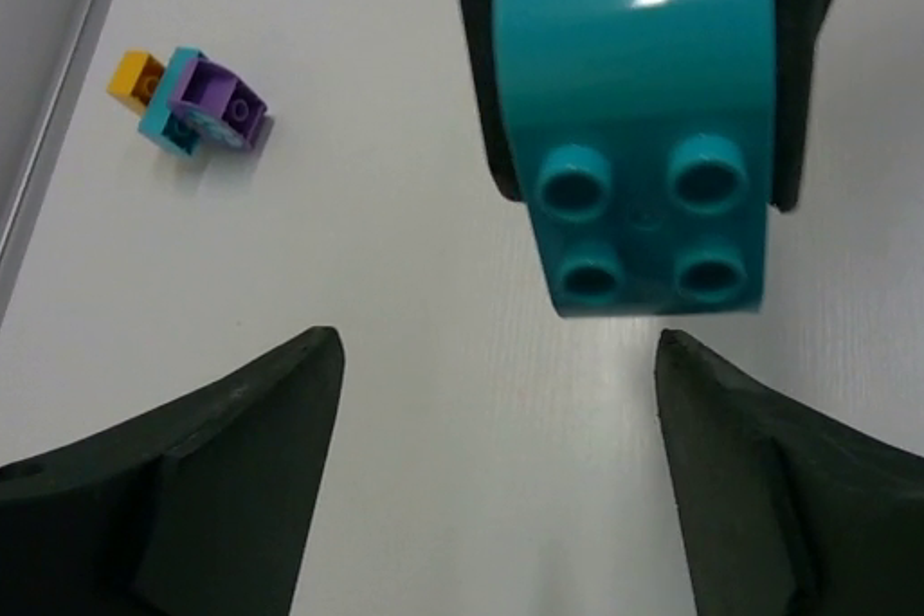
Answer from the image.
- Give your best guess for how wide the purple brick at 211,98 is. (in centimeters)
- 5.9 cm
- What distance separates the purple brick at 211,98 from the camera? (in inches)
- 17.0 in
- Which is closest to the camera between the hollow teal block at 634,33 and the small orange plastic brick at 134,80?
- The hollow teal block
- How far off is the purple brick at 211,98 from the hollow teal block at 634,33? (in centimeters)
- 41.3 cm
